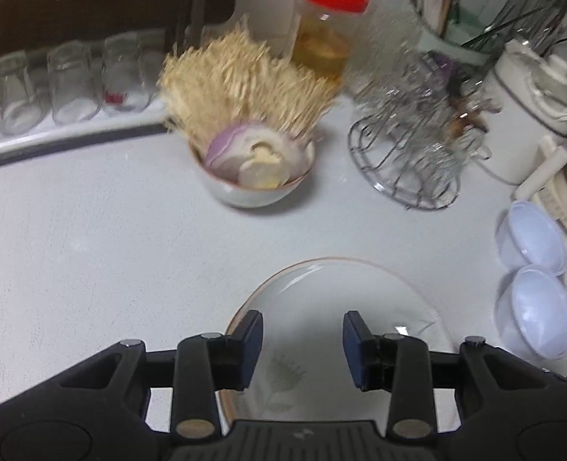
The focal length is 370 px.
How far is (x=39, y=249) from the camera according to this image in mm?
286

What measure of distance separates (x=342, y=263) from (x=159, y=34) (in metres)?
0.331

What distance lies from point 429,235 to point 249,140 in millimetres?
248

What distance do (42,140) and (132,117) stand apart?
10.8 cm

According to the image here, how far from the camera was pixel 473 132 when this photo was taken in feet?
1.193

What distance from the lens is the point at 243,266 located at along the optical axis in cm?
33.5

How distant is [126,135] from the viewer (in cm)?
38.2

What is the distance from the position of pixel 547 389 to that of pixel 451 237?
15.46 inches

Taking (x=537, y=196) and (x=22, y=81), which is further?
(x=537, y=196)

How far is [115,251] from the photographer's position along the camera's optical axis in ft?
1.016

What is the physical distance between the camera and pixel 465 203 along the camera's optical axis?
1.532ft

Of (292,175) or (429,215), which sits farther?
(429,215)

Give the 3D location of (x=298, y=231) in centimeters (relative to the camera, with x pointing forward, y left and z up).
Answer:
(37.1, -1.5, -0.1)

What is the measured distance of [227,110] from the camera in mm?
312

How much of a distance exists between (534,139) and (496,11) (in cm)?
30.1

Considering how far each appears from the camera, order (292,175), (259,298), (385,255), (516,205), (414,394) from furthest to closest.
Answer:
(516,205) > (385,255) > (292,175) > (259,298) > (414,394)

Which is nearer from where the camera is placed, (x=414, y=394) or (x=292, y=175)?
(x=414, y=394)

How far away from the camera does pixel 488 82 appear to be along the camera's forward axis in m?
0.471

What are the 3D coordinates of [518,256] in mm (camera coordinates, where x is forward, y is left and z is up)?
(392, -291, -32)

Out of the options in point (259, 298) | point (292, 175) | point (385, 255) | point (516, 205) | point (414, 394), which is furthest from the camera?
point (516, 205)

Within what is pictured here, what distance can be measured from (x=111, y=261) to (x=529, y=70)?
0.580 metres

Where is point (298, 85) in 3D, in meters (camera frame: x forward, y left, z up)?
(0.346, -0.013, 0.144)

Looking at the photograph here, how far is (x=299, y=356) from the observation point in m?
0.279
